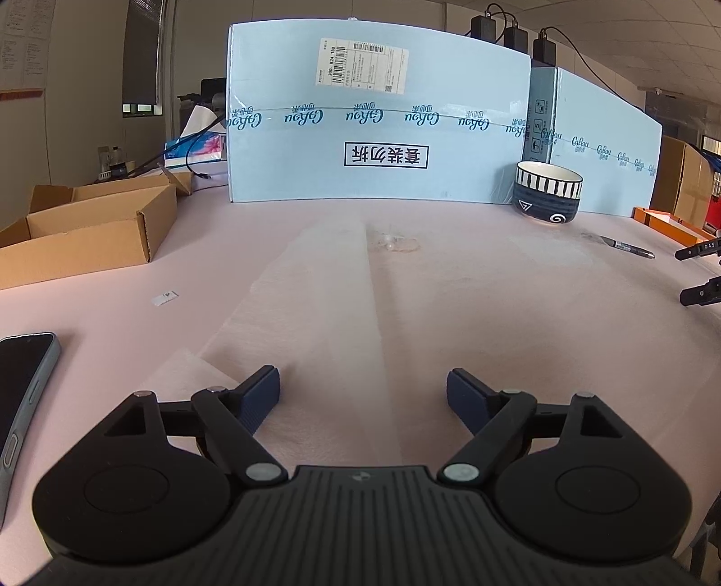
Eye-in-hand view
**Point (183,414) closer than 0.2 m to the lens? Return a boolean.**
true

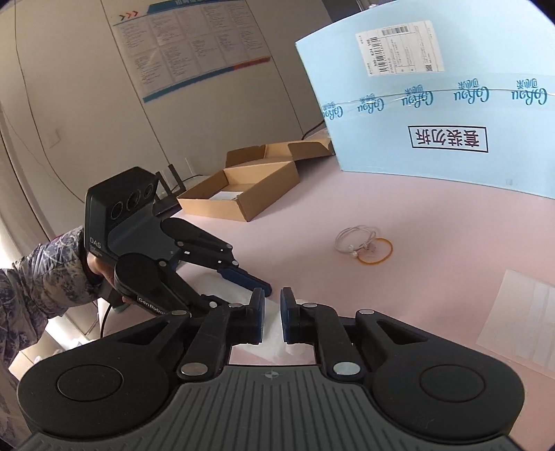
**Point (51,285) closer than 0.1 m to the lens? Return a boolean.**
false

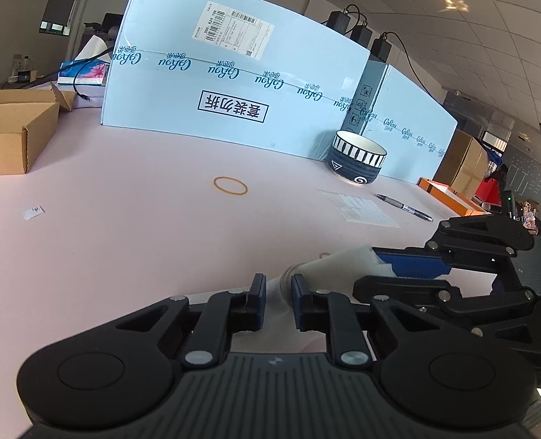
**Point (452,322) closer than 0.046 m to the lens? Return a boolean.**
false

